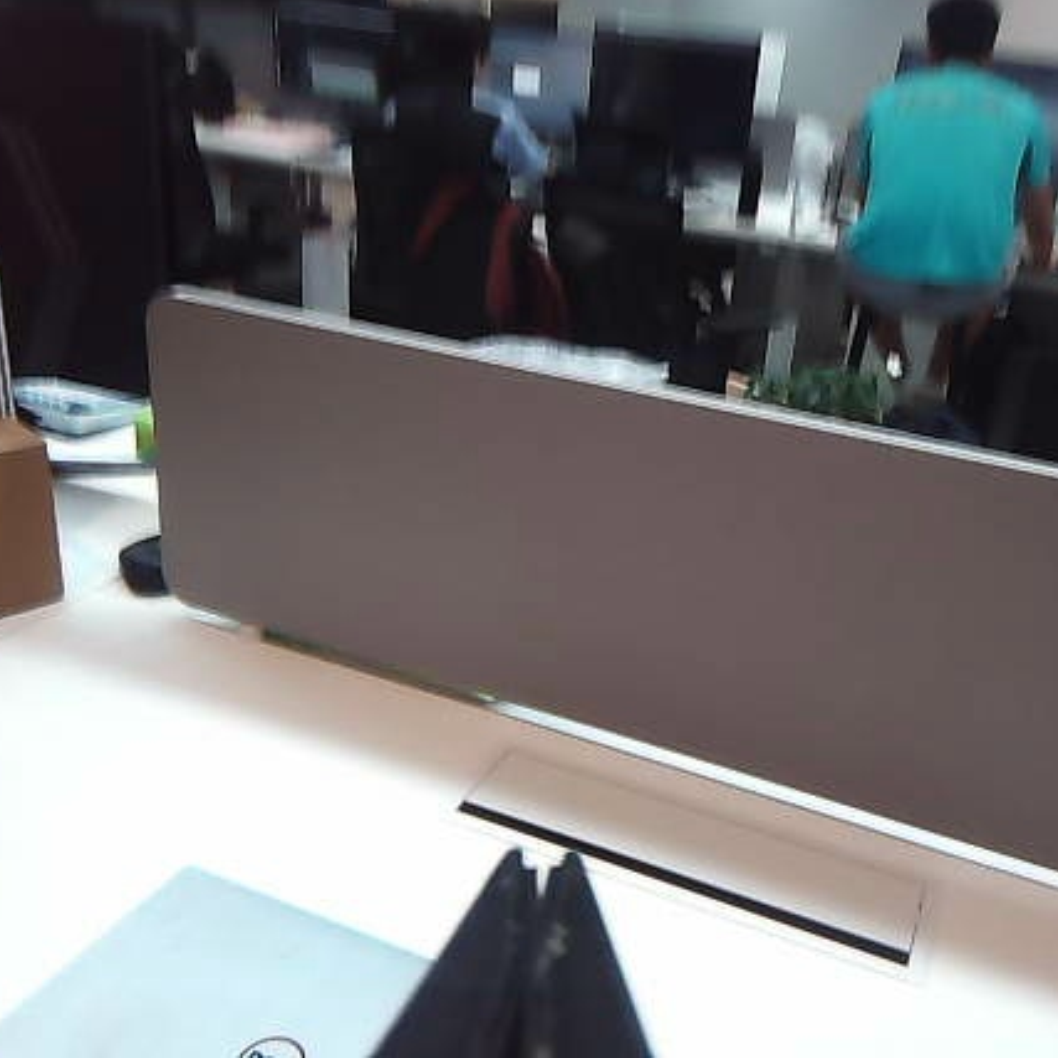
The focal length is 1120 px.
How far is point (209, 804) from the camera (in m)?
0.910
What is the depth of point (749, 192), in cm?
378.4
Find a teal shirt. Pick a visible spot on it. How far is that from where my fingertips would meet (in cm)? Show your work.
Where the fingertips would meet: pixel (545, 898), depth: about 9.6 cm
Teal shirt: pixel (960, 139), depth: about 293.3 cm
Ahead = object depth - fingertip depth = 293.3 - 9.6 = 283.7 cm
Right of the fingertips: about 81.1 cm
Down from the fingertips: about -86.7 cm
Straight-line distance = sqrt(ahead^2 + right^2 + down^2) = sqrt(283.7^2 + 81.1^2 + (-86.7)^2) = 307.5 cm
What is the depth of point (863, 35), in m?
4.530
